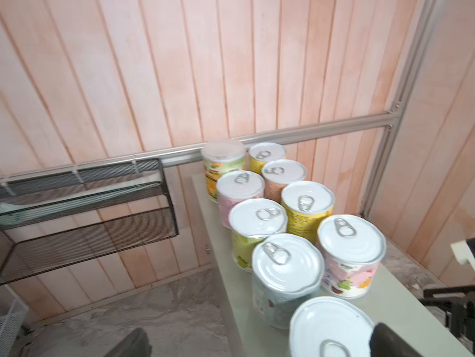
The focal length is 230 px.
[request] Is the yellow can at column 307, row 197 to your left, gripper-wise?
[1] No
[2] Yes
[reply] 1
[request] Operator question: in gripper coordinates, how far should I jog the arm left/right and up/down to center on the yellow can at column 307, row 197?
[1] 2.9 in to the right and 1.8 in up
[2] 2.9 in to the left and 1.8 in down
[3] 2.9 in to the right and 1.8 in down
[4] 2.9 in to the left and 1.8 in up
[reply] 3
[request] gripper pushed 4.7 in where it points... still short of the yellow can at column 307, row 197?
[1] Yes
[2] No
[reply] 1
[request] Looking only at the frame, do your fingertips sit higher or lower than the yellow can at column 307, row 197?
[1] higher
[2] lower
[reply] 2
